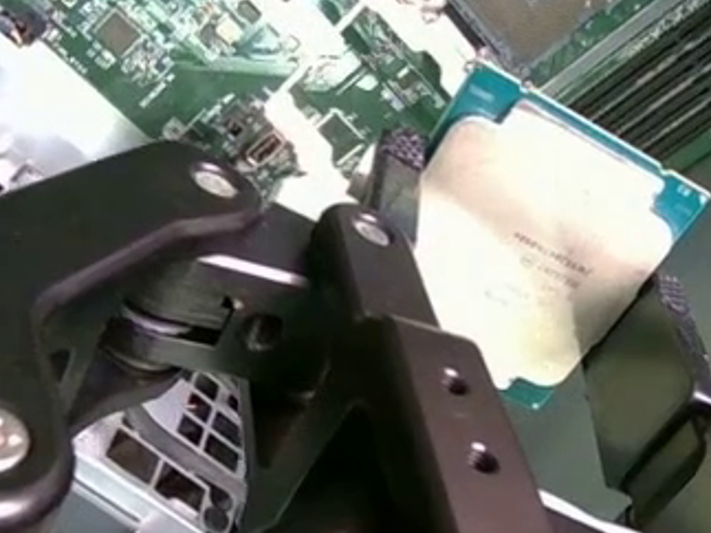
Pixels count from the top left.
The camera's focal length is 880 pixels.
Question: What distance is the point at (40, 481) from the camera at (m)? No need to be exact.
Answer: 0.07 metres

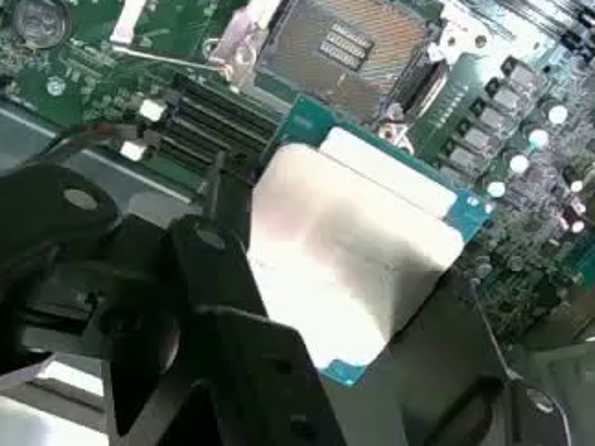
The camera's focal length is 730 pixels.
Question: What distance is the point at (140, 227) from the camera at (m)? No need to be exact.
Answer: 0.12 metres

